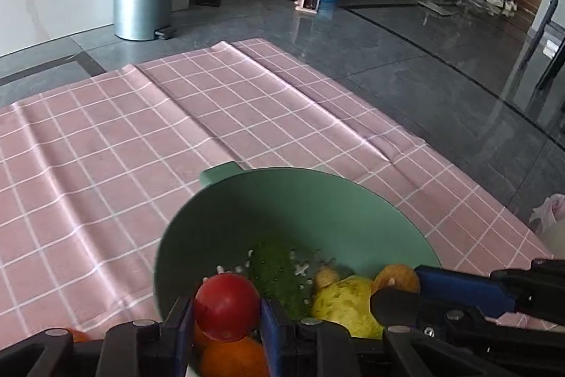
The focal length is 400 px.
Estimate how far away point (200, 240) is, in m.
0.289
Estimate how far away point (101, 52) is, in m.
1.423
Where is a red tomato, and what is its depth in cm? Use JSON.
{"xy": [227, 298], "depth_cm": 14.4}
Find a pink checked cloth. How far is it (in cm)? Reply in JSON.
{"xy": [27, 218], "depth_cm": 34.2}
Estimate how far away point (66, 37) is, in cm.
149.6
